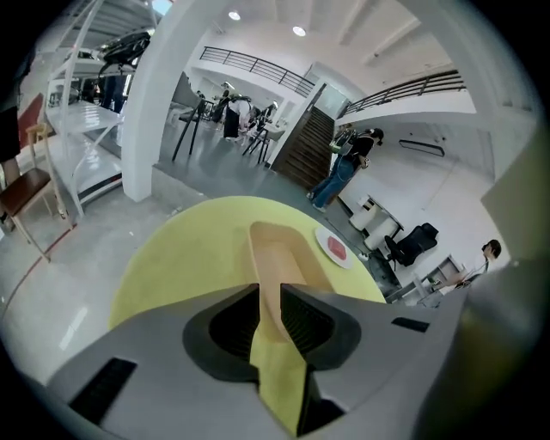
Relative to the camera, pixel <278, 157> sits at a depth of 7.6ft.
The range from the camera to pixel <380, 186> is 9.2ft.
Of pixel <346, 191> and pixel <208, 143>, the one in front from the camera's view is pixel <208, 143>.
